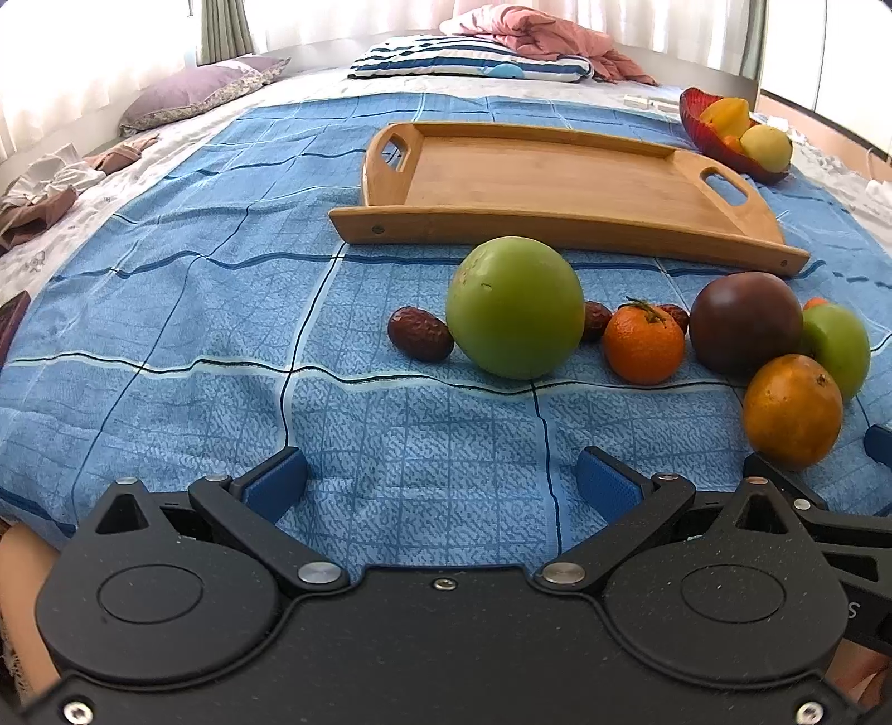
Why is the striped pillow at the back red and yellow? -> The striped pillow is actually dark blue and white, not red and yellow.
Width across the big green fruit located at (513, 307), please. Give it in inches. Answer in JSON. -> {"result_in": 2.3}
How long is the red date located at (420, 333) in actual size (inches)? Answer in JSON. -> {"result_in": 1.3}
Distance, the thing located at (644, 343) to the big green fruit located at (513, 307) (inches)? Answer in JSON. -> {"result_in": 2.5}
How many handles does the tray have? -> Two handles
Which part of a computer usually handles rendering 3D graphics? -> The graphics card (GPU)
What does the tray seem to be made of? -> Wood
